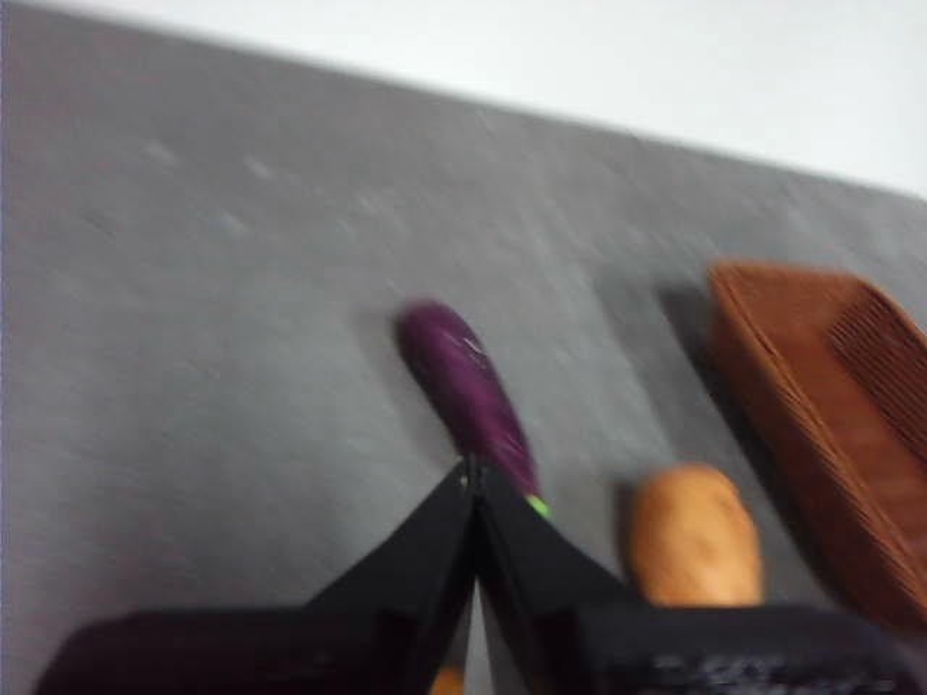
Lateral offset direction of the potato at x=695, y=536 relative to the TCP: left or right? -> right
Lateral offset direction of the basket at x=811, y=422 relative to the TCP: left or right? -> right
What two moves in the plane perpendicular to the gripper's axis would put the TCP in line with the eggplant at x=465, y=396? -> 0.5 cm left, 8.0 cm down
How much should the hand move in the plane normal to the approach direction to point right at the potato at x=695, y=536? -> 10.9 cm right, 12.8 cm down
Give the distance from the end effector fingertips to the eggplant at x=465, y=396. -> 23.1 cm
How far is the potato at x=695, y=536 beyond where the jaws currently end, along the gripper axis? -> 15.6 cm
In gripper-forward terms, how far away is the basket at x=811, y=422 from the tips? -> 25.6 cm
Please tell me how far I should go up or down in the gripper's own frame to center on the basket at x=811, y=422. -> 11.6 cm down
